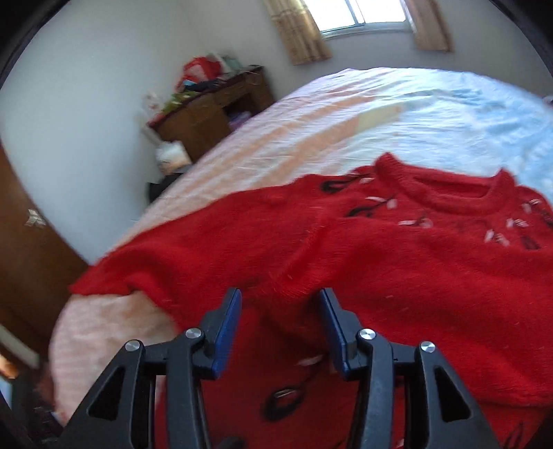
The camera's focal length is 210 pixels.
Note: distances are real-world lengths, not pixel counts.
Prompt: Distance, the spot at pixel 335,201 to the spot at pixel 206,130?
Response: around 61.4 inches

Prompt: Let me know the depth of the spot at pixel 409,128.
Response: around 10.0 inches

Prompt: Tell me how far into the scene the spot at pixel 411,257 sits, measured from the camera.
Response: around 4.7 inches

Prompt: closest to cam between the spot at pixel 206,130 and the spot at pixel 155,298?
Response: the spot at pixel 155,298

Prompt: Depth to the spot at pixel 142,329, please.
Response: around 6.6 inches

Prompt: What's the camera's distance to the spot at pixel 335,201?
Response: around 7.6 inches

